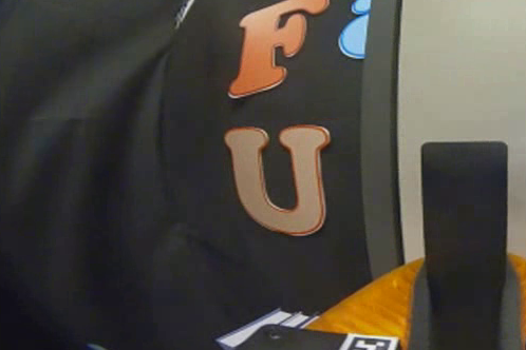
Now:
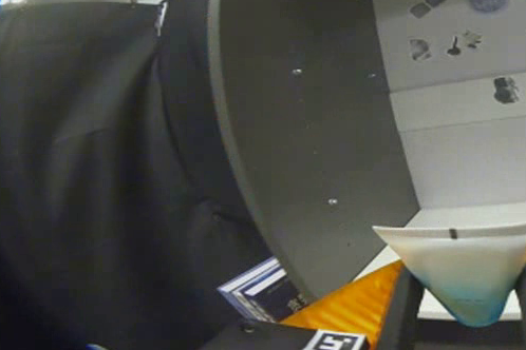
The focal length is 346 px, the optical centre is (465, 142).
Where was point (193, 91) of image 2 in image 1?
[201, 97]
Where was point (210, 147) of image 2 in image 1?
[205, 156]
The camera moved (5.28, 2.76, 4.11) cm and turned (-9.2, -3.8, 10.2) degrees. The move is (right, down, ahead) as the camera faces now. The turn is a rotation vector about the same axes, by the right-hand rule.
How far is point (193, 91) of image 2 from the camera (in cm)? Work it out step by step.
Same point in image 1: (201, 97)
Lens distortion: too large to triangulate
Depth by eye ≈ 80.7 cm
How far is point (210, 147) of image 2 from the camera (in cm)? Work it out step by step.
Same point in image 1: (205, 156)
Lens distortion: too large to triangulate
Depth by eye ≈ 83.0 cm
